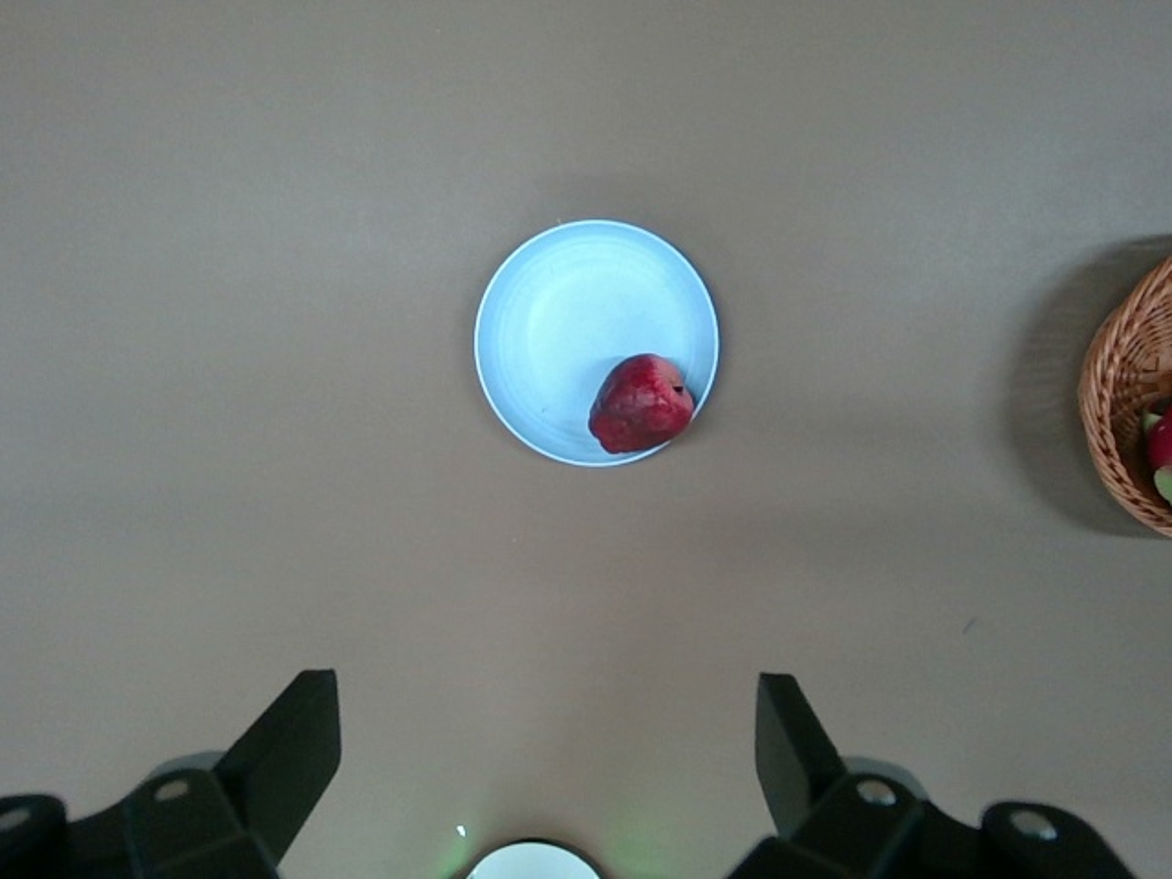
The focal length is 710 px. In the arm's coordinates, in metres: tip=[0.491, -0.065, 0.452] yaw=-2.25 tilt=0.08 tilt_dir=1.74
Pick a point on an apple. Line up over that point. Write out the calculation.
Apple: at (641, 403)
Spot straight below the gripper: (606, 447)
Offset right in the picture ≈ 0.028 m
Offset up in the picture ≈ 0.037 m
Picture right, in the arm's axes = (cos(yaw), sin(yaw)) = (cos(-2.25), sin(-2.25)) = (-0.628, -0.778)
Picture up, in the arm's axes = (-sin(yaw), cos(yaw)) = (0.778, -0.628)
Move = offset right × picture right + offset up × picture up = 0.028 × (-0.628, -0.778) + 0.037 × (0.778, -0.628) = (0.011, -0.045) m
New position = tip + move = (0.491, -0.065) + (0.011, -0.045) = (0.502, -0.110) m
Length of the move = √(0.011² + (-0.045)²) = 0.046 m
Lined up before the move (within 0.02 m)? 0.046 ≥ 0.02, so no
